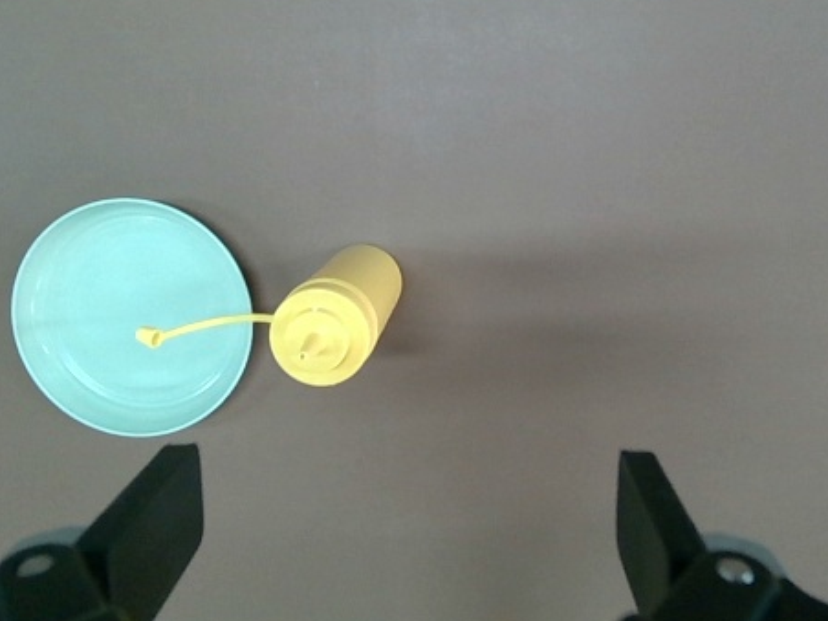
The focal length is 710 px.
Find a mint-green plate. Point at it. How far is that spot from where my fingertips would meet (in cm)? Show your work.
Where the fingertips would meet: at (415, 468), depth ~ 16.4 cm
Mint-green plate: at (118, 266), depth ~ 58.4 cm
Forward = object depth - fingertip depth = 58.4 - 16.4 = 42.0 cm
Right of the fingertips ~ -27.4 cm
Down from the fingertips ~ -1.3 cm
Distance = sqrt(forward**2 + right**2 + down**2) = sqrt(42.0**2 + (-27.4)**2 + (-1.3)**2) = 50.2 cm
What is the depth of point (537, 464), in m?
0.600
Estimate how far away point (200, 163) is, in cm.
58.2
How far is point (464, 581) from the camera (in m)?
0.614
